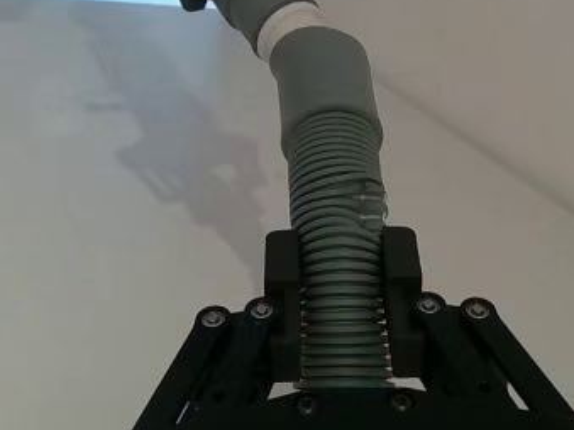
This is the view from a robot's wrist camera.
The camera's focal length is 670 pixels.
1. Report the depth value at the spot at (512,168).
49.6 centimetres
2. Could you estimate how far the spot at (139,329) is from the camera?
28.8 centimetres
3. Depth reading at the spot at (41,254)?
31.6 centimetres
